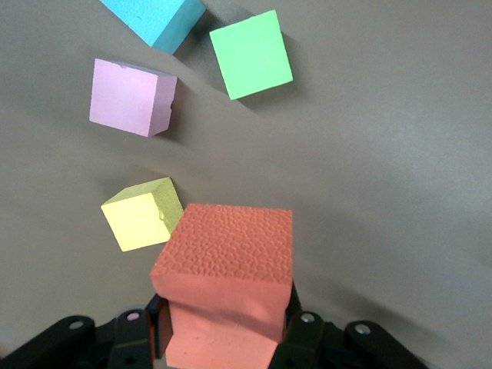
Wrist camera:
**Which side of the image, right or left, is nearer to the yellow foam cube at pixel column 144, row 213?**
Left.

**Which edge of the image, left or right, should be trimmed inward to remove the yellow foam cube at pixel column 144, row 213 while keeping the orange block at pixel column 223, row 269?**
Left.

**If a level laser beam moves upward across the image from its bottom, which of the green block at pixel column 250, row 48 or the yellow foam cube at pixel column 144, row 213 does it cross first?**
The yellow foam cube.

**Placing cropped thumbnails of the green block at pixel column 250, row 48 and the pink block at pixel column 132, row 99 side by side in their original left-to-right order, which would be at the right end, the pink block at pixel column 132, row 99 or the green block at pixel column 250, row 48?**
The green block.

**In a NumPy image array indexed as img[row, col] with row 0 at the top, is the row index of the pink block at pixel column 132, row 99 smaller than that of the orange block at pixel column 223, row 269?**
Yes.

**Imagine showing someone this image flipped left-to-right; which object would they see farther right, the pink block at pixel column 132, row 99 or the green block at pixel column 250, row 48?**
The pink block.

